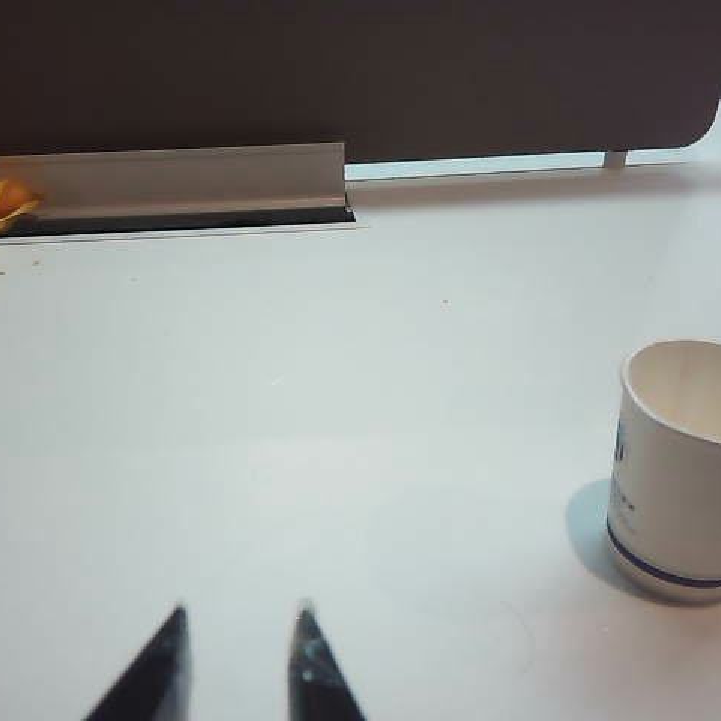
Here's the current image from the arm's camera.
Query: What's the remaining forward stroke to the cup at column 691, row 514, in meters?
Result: 0.125
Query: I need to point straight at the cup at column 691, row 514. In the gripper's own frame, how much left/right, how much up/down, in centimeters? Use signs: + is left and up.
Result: -14.5, -8.7
